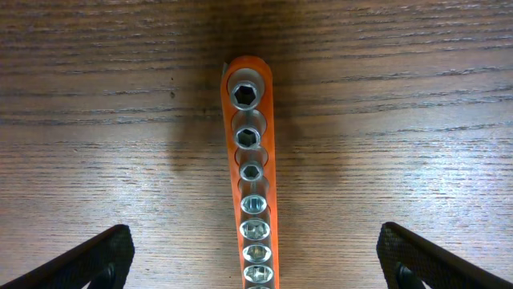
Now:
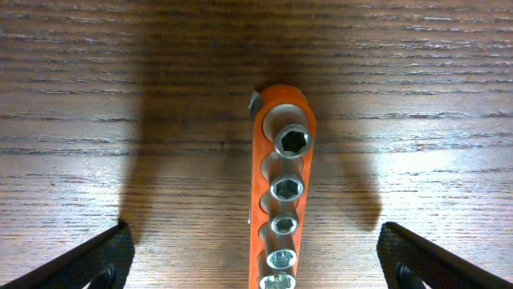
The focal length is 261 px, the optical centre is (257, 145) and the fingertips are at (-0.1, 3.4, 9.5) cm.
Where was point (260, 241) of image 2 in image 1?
[239, 193]
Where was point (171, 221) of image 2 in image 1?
[169, 181]
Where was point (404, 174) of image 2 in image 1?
[370, 134]
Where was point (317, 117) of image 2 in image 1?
[280, 82]
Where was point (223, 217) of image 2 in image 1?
[212, 177]
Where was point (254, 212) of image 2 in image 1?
[232, 166]
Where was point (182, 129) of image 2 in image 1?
[170, 99]
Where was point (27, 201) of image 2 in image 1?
[58, 165]
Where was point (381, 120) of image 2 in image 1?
[339, 83]
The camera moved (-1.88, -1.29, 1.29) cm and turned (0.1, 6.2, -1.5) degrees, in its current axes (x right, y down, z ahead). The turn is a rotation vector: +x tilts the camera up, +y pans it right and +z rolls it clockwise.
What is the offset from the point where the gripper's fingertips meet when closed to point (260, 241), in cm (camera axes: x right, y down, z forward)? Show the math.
Same point in image 1: (239, 193)
Lens distortion: small
With the camera's turn undone = (239, 193) rotated by (-0.1, -6.2, 1.5) degrees = (209, 193)
Shift in x = 209 - 260 = -51 px
Pixels from centre = 209 - 257 = -48 px
Depth = (focal length * move right - pixels from centre * move ahead) / shift = (261 * (-1.88) - (-48) * 1.29) / (-51) = (-490.68 - (-61.92)) / (-51) = -428.76 / (-51) = 8.4 cm
Right of the camera = (x - centre x) * depth / focal length = (260 - 257) * 8.4 / 261 = 0.1 cm
Down from the camera = (y - centre y) * depth / focal length = (241 - 145) * 8.4 / 261 = 3.1 cm
From the fingertips = (right, down, depth) - fingertips = (0.1, 3.1, 8.4) - (-0.1, 3.4, 9.5) = (0.2, -0.3, -1.1) cm
Would the fingertips close on that exact spot? yes
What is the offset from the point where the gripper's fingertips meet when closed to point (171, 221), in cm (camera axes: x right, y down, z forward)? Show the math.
Same point in image 1: (169, 181)
Lens distortion: small
With the camera's turn undone = (169, 181) rotated by (-0.1, -6.2, 1.5) degrees = (135, 180)
Shift in y = 180 - 221 = -41 px
Pixels from centre = 180 - 145 = 35 px
Depth = (focal length * move down - pixels from centre * move ahead) / shift = (261 * (-1.29) - 35 * 1.29) / (-41) = (-336.69 - 45.15) / (-41) = -381.84 / (-41) = 9.3 cm
Right of the camera = (x - centre x) * depth / focal length = (171 - 257) * 9.3 / 261 = -3.1 cm
Down from the camera = (y - centre y) * depth / focal length = (221 - 145) * 9.3 / 261 = 2.7 cm
From the fingertips = (right, down, depth) - fingertips = (-3.1, 2.7, 9.3) - (-0.1, 3.4, 9.5) = (-3.0, -0.7, -0.2) cm
Would the fingertips close on that exact spot? maybe
